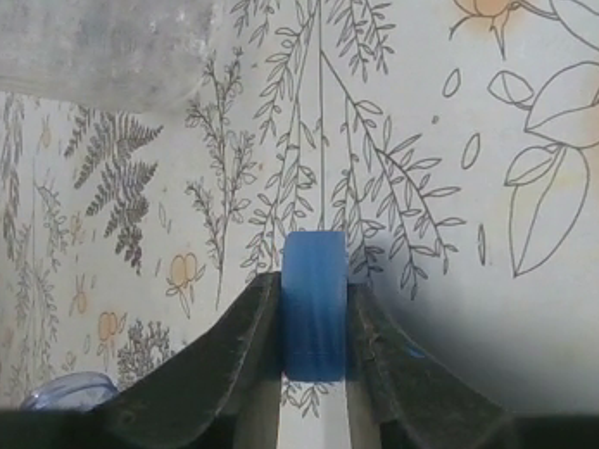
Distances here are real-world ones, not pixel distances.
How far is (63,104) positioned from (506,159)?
9.29 inches

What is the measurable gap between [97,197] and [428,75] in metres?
0.171

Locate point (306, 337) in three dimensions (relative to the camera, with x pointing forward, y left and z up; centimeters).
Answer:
(13.5, -0.1, -2.2)

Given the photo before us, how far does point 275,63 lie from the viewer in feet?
0.613

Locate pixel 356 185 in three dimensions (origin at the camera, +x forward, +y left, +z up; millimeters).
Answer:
(160, -14, 9)

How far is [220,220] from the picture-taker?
205 mm

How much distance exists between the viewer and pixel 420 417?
81 millimetres

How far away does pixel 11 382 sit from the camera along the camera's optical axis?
0.346 metres

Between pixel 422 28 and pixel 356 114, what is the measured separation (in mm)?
26

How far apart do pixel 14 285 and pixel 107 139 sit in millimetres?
123

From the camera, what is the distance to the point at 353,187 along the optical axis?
16.1 centimetres

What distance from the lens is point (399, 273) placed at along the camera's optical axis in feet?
0.489

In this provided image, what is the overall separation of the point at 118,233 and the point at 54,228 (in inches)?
2.57

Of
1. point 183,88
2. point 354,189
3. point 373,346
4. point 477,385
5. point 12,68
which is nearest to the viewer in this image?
point 373,346

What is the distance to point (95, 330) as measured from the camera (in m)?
0.270

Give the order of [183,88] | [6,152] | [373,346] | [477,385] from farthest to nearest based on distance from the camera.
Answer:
[6,152]
[183,88]
[477,385]
[373,346]

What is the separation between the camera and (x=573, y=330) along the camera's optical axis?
117mm

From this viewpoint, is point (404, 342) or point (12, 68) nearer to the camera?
point (404, 342)

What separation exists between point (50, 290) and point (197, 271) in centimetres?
12.5

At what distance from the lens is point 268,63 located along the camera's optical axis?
18.9 cm

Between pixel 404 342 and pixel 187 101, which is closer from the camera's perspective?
pixel 404 342

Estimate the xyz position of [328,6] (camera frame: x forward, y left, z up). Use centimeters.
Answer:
(17.1, -0.8, 5.5)

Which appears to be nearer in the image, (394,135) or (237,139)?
(394,135)
